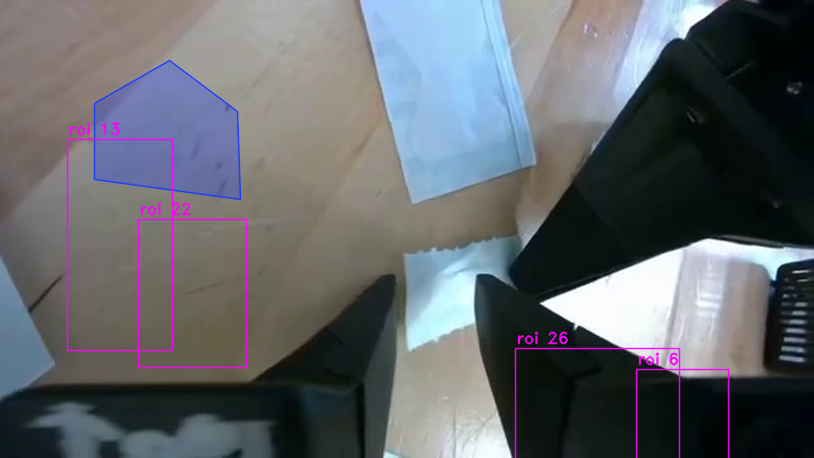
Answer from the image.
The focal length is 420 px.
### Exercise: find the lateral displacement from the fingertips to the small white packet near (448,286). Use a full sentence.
Measured sideways from the fingers, the position of the small white packet near (448,286) is 0.2cm right.

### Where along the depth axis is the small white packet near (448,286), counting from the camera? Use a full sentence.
The camera is separated from the small white packet near (448,286) by 12.2cm.

